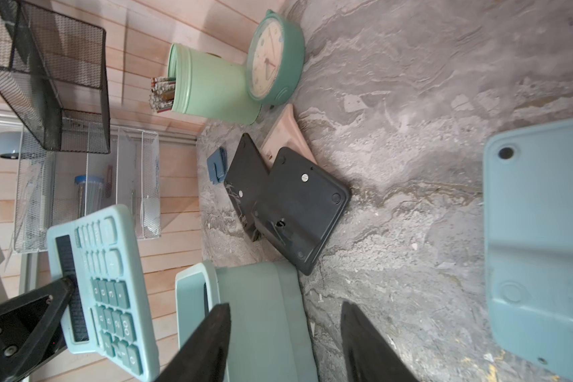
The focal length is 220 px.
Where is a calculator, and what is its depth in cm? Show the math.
Location: (93, 249)
Endpoints: (86, 215), (113, 361)
Size in pixels = √((113 - 86)² + (361 - 215)²) = 148 px
True size ≈ 11.5 cm
Distance = focal length · true size / size in pixels = 220 · 11.5 / 148 = 17.1 cm
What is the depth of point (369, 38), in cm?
25.6
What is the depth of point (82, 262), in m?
0.198
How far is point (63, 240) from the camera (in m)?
0.209
